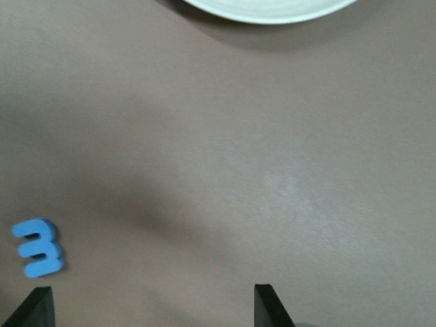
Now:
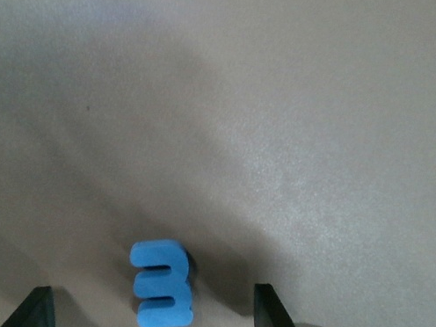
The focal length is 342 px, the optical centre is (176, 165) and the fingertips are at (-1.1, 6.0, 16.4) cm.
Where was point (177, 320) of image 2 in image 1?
[50, 268]
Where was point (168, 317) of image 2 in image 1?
[44, 267]
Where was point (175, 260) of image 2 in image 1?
[42, 230]
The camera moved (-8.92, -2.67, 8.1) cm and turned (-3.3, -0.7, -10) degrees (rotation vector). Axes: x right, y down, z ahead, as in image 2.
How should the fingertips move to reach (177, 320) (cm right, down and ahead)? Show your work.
Match in image 1: (50, 268)
Lens distortion: small
Without the rotation = (50, 268) rotated by (3.3, 0.7, 10) degrees = (42, 224)
Shift in x = 42 - 177 = -135 px
Pixels from centre = 42 - 176 = -134 px
Depth = (focal length * move right - pixels from centre * move ahead) / shift = (342 * (-8.92) - (-134) * 8.1) / (-135) = (-3050.64 - (-1085.4)) / (-135) = -1965.24 / (-135) = 14.6 cm
Right of the camera = (x - centre x) * depth / focal length = (177 - 176) * 14.6 / 342 = 0.0 cm
Down from the camera = (y - centre y) * depth / focal length = (320 - 165) * 14.6 / 342 = 6.6 cm
Offset = (right, down, depth) - fingertips = (0.0, 6.6, 14.6) - (-1.1, 6.0, 16.4) = (1.1, 0.6, -1.8) cm
Between the fingers? yes
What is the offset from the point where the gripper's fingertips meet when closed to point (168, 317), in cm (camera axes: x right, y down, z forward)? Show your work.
Match in image 1: (44, 267)
Lens distortion: small
Without the rotation = (44, 267) rotated by (3.3, 0.7, 10) degrees = (37, 222)
Shift in x = 37 - 168 = -131 px
Pixels from centre = 37 - 176 = -139 px
Depth = (focal length * move right - pixels from centre * move ahead) / shift = (342 * (-8.92) - (-139) * 8.1) / (-131) = (-3050.64 - (-1125.9)) / (-131) = -1924.74 / (-131) = 14.7 cm
Right of the camera = (x - centre x) * depth / focal length = (168 - 176) * 14.7 / 342 = -0.3 cm
Down from the camera = (y - centre y) * depth / focal length = (317 - 165) * 14.7 / 342 = 6.5 cm
Offset = (right, down, depth) - fingertips = (-0.3, 6.5, 14.7) - (-1.1, 6.0, 16.4) = (0.8, 0.5, -1.7) cm
Between the fingers? yes
